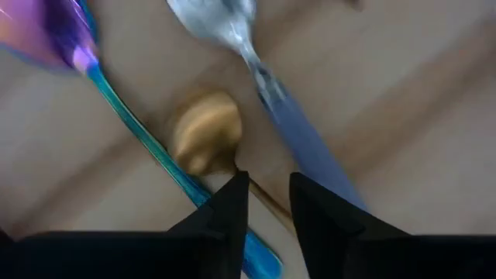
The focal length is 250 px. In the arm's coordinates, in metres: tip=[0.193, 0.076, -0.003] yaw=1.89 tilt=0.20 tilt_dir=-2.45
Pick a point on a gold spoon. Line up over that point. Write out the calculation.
Gold spoon: at (205, 127)
Spot straight below the gripper: (272, 180)
Offset right in the picture ≈ -0.028 m
Offset up in the picture ≈ 0.026 m
Picture right, in the arm's axes = (cos(yaw), sin(yaw)) = (cos(1.89), sin(1.89)) = (-0.314, 0.949)
Picture up, in the arm's axes = (-sin(yaw), cos(yaw)) = (-0.949, -0.314)
Move = offset right * picture right + offset up * picture up = -0.028 * (-0.314, 0.949) + 0.026 * (-0.949, -0.314) = (-0.016, -0.035) m
New position = tip + move = (0.193, 0.076) + (-0.016, -0.035) = (0.177, 0.041) m
Distance to move = sqrt((-0.016)^2 + (-0.035)^2) = 0.038 m
Lined up before the move (within 0.02 m)? 0.038 >= 0.02, so no
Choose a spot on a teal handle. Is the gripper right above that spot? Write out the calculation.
Teal handle: at (262, 264)
Spot straight below the gripper: (272, 180)
Offset right in the picture ≈ -0.005 m
Offset up in the picture ≈ -0.043 m
Picture right, in the arm's axes = (cos(yaw), sin(yaw)) = (cos(1.89), sin(1.89)) = (-0.314, 0.949)
Picture up, in the arm's axes = (-sin(yaw), cos(yaw)) = (-0.949, -0.314)
Move = offset right * picture right + offset up * picture up = -0.005 * (-0.314, 0.949) + (-0.043) * (-0.949, -0.314) = (0.042, 0.009) m
New position = tip + move = (0.193, 0.076) + (0.042, 0.009) = (0.235, 0.085) m
Distance to move = sqrt(0.042^2 + 0.009^2) = 0.043 m
Lined up (within 0.02 m)? 0.043 >= 0.02, so no
